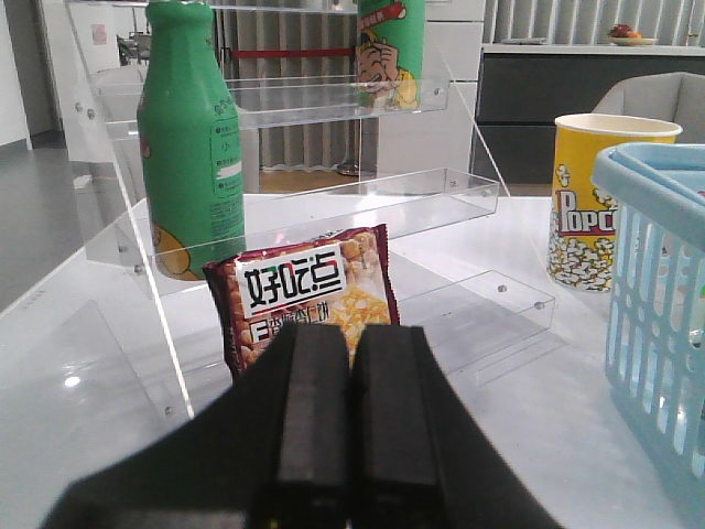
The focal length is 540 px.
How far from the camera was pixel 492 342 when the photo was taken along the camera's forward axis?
0.50 metres

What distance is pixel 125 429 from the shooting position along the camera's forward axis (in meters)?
0.39

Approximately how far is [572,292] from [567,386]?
0.597 feet

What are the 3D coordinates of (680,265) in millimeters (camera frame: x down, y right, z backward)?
(14, 182, -303)

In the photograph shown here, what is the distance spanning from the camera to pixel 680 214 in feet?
0.90

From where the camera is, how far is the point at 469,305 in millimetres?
565

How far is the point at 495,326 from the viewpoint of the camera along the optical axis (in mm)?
524

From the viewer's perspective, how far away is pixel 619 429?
390 millimetres

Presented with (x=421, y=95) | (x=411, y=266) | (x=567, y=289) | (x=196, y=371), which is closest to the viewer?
(x=196, y=371)

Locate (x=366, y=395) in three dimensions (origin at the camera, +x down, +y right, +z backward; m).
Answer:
(0.025, 0.002, -0.086)

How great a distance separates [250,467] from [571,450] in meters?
0.36

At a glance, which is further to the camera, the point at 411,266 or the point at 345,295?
the point at 411,266

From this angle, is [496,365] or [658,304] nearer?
[658,304]

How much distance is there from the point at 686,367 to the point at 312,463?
0.31 m

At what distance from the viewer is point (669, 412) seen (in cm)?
33.5

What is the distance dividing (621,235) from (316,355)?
1.123 feet

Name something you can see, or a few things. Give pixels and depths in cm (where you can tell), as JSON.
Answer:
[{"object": "popcorn cup", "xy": [595, 198]}, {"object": "basket", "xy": [661, 299], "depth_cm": 33.6}, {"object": "green bottle", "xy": [195, 132], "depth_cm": 34.6}, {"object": "maroon-edged cracker packet", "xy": [303, 299], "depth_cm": 37.0}, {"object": "clear acrylic shelf", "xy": [332, 211]}]

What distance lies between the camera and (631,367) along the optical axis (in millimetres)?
382
